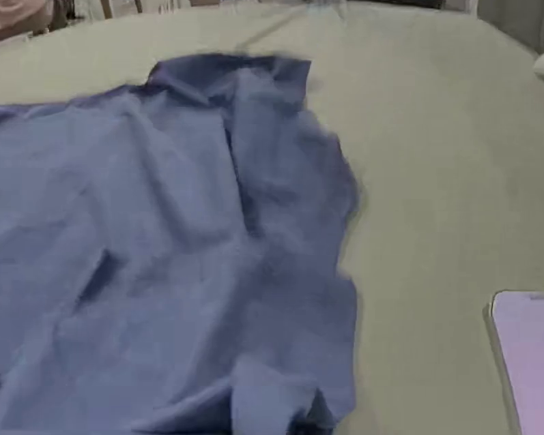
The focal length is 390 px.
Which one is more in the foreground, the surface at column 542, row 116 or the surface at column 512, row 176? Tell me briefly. The surface at column 512, row 176 is in front.
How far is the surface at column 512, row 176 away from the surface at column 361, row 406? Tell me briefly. Looks like 0.253 metres.
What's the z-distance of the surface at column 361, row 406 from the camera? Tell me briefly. Approximately 0.166 metres.
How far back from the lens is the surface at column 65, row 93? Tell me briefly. That's 0.495 metres.
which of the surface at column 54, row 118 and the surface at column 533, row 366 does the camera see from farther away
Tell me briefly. The surface at column 54, row 118 is deeper.
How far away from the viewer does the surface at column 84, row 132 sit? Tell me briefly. Maybe 0.362 metres.
